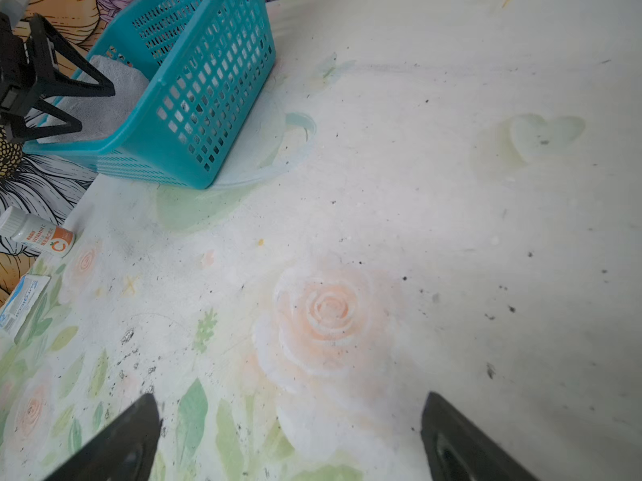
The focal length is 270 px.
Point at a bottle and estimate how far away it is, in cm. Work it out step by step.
Position in the image: (20, 226)
Edge pixels: (29, 245), (40, 218)
Apparent size = √((40 - 29)² + (245 - 218)²) = 29 px
Real size ≈ 4.1 cm
Distance = focal length · real size / apparent size = 270 · 4.1 / 29 = 38.2 cm
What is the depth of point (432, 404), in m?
0.085
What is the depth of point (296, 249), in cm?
21.1
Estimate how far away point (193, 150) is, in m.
0.262
